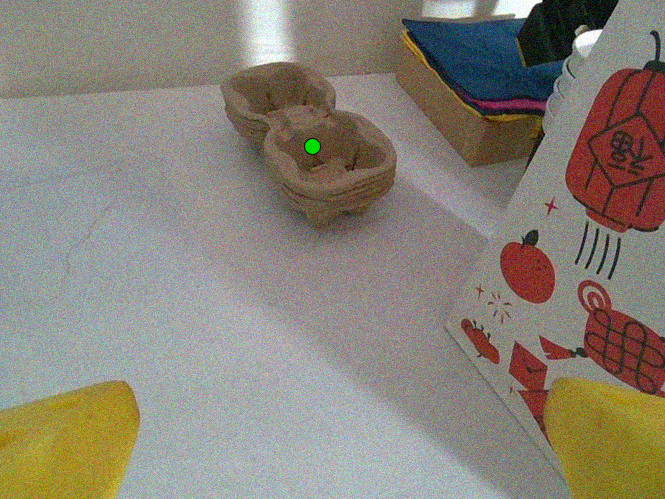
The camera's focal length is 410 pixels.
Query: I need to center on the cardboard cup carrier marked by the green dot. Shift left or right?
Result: left
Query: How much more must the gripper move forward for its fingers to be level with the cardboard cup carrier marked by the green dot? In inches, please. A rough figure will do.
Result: approx. 13 inches
